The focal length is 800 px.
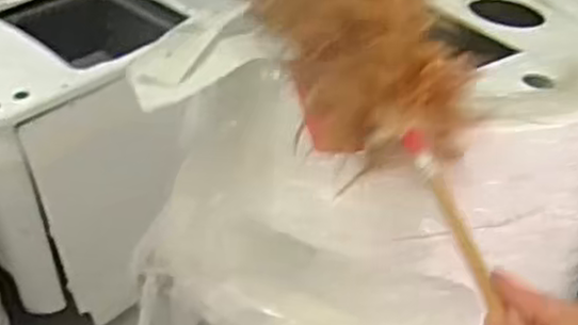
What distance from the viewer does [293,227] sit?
75.2 cm

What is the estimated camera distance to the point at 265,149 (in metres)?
0.763

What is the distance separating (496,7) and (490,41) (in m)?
0.131

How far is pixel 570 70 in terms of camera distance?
32.22 inches

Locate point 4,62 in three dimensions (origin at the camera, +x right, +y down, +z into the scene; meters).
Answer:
(-0.540, -0.192, 1.586)

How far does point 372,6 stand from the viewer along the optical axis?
2.207 ft

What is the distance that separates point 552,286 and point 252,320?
0.302 metres

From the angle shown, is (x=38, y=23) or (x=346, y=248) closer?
(x=346, y=248)

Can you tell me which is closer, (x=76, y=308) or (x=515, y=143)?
(x=515, y=143)

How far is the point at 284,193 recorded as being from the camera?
2.429 ft

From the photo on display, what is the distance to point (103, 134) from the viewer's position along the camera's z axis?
62.04 inches

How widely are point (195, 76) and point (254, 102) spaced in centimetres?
5.9

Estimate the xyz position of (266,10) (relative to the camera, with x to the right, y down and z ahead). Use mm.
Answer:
(-22, -151, 797)

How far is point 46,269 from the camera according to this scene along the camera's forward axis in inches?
66.29

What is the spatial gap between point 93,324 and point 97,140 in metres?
0.443

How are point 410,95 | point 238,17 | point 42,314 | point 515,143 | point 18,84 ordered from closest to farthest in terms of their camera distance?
point 410,95, point 515,143, point 238,17, point 18,84, point 42,314

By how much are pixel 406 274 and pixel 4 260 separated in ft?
3.742

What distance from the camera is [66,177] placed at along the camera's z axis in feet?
5.262

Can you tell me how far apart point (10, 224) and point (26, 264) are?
101 millimetres

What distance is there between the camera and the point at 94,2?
186.3cm

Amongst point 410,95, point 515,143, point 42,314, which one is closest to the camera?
point 410,95

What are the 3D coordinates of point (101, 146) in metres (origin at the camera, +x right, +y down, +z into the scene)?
(-0.359, -0.031, 1.586)

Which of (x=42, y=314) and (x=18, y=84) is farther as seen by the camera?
(x=42, y=314)
